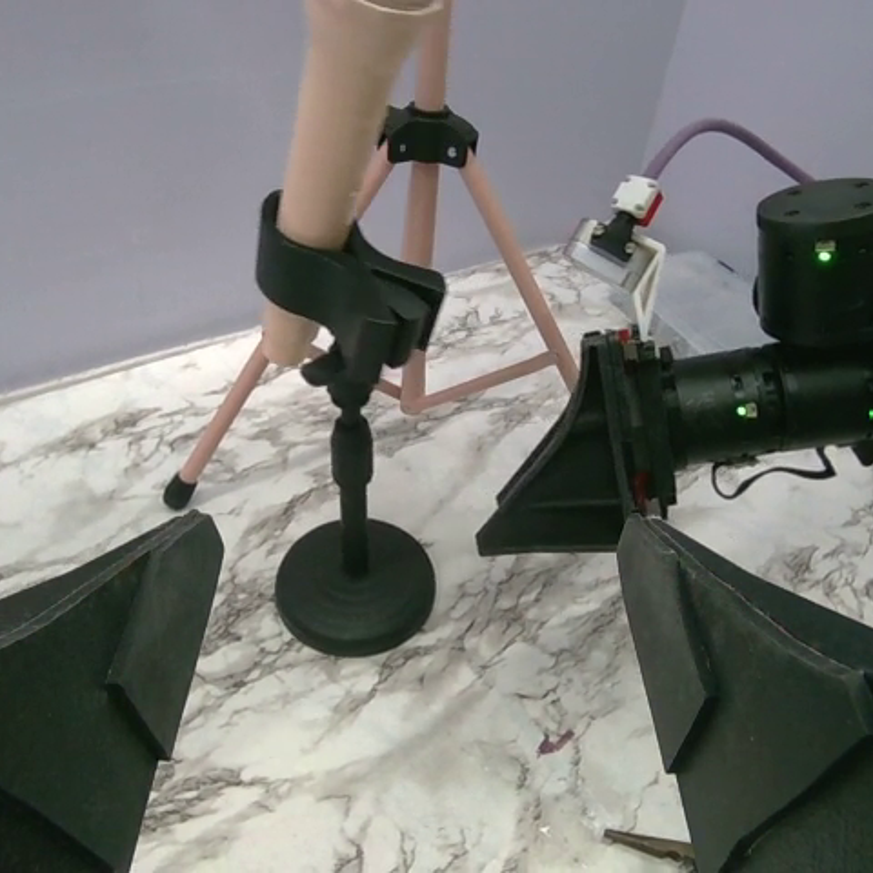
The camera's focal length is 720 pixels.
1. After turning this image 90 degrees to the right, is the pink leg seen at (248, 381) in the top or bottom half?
top
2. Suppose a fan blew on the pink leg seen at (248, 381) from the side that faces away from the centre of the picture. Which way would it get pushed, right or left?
right
